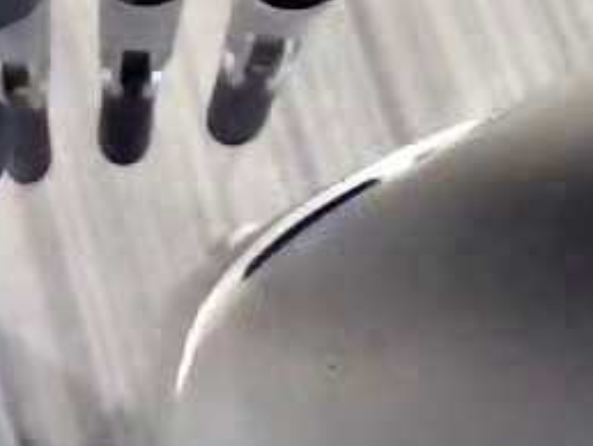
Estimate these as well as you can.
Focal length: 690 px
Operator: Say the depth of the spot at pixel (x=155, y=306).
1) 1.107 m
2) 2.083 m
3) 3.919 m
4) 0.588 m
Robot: 4
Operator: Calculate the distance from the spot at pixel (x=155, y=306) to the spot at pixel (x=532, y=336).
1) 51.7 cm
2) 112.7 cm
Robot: 1
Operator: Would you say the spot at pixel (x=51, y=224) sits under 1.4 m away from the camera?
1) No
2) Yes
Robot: 2
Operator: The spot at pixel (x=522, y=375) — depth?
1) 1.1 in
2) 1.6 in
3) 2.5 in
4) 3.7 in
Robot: 4
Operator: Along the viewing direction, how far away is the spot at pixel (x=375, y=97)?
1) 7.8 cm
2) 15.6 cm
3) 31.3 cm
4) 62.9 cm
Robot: 4
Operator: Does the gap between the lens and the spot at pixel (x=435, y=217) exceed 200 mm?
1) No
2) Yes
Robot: 1
